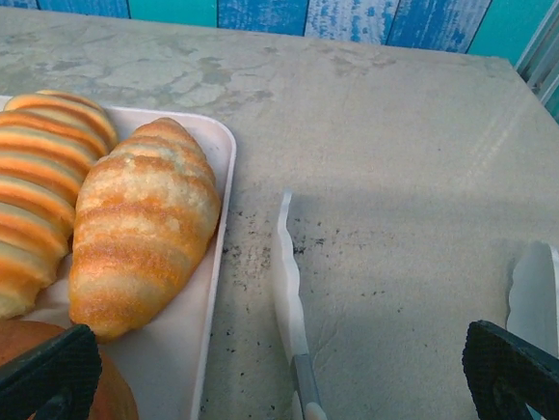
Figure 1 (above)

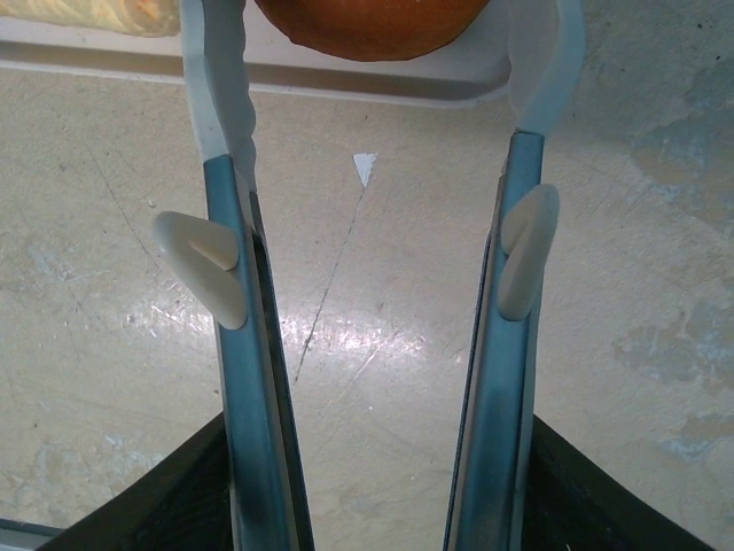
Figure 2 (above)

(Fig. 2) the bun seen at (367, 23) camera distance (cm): 11.2
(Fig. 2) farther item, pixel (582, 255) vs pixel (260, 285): pixel (582, 255)
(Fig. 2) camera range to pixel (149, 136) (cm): 19.1
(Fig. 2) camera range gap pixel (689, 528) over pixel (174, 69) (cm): 3.9
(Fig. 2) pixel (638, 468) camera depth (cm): 21.2
